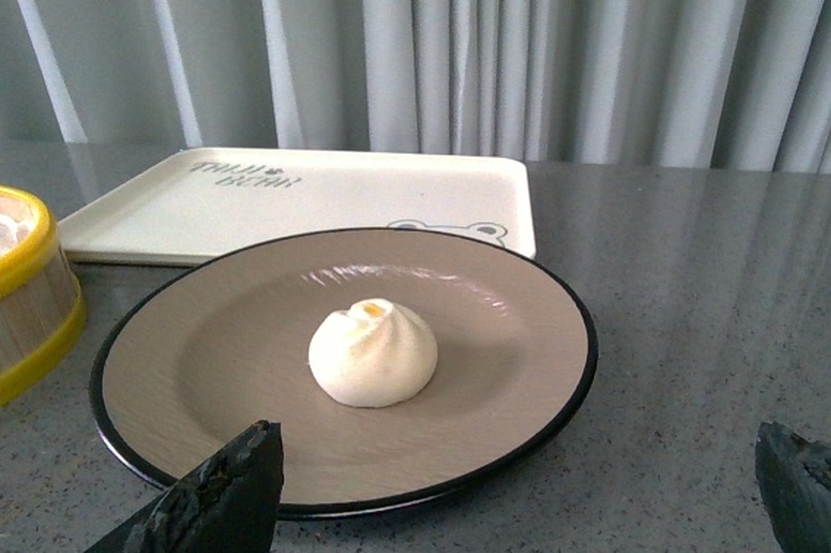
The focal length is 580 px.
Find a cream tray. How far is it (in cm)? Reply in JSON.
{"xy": [356, 192], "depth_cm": 57.4}
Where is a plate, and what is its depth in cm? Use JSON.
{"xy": [212, 389], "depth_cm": 26.9}
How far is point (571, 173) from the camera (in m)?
0.668
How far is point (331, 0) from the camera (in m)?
0.636
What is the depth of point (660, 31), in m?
0.646
